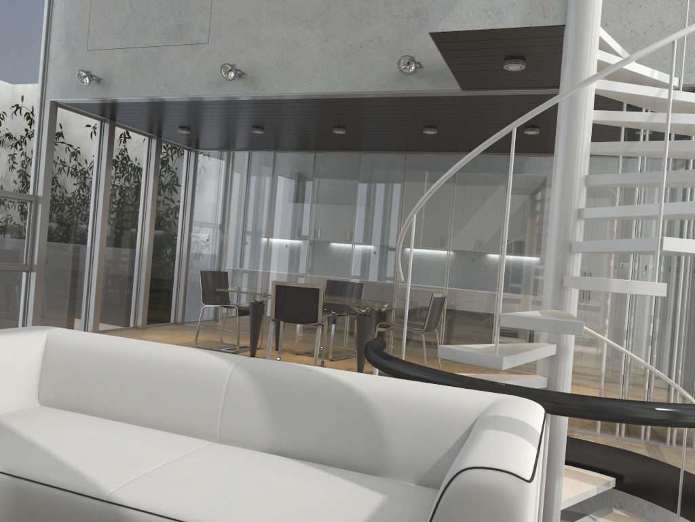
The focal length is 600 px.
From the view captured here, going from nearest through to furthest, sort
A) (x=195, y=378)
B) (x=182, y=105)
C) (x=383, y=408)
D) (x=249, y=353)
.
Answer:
(x=383, y=408), (x=195, y=378), (x=182, y=105), (x=249, y=353)

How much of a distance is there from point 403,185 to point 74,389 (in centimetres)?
582

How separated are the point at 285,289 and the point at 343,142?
2459 mm

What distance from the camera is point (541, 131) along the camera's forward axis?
6.29 metres

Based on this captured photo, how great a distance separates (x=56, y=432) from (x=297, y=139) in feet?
19.1

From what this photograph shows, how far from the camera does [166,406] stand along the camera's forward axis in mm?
2652

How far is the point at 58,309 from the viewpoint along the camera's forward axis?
281 inches

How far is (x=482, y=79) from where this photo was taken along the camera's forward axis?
4.75m

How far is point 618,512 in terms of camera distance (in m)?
4.17

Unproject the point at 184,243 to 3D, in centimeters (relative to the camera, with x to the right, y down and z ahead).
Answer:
(-251, -27, 924)

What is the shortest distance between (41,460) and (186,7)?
5.11 metres

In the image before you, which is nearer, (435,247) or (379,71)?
(379,71)

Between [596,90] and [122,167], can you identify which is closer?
[596,90]

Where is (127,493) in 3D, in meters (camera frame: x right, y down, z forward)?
(-0.72, 0.75, 1.96)

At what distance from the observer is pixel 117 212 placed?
7916mm

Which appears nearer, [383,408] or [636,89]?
[383,408]

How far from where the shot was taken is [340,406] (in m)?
2.40

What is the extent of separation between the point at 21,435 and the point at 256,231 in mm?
6553

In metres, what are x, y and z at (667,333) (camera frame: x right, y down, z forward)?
(2.52, 0.57, 4.73)

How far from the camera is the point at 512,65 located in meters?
4.28

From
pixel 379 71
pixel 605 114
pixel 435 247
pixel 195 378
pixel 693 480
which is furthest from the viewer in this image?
pixel 435 247

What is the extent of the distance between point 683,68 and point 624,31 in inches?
20.7

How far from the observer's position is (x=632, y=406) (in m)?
2.48
